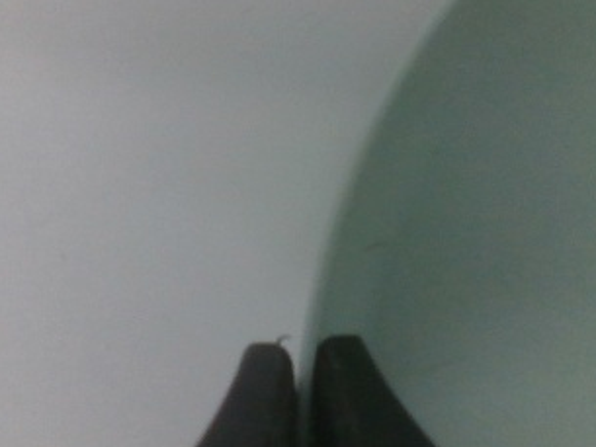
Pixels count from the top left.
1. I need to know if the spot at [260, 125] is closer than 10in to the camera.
yes
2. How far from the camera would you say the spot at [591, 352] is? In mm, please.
It's roughly 153mm from the lens.
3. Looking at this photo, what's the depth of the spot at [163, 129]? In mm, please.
That's 153mm.
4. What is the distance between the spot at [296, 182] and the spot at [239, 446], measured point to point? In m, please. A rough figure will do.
Estimated: 0.07m.
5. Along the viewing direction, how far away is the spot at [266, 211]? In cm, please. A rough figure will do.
Its depth is about 15cm.
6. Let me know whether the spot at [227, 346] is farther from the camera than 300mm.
no
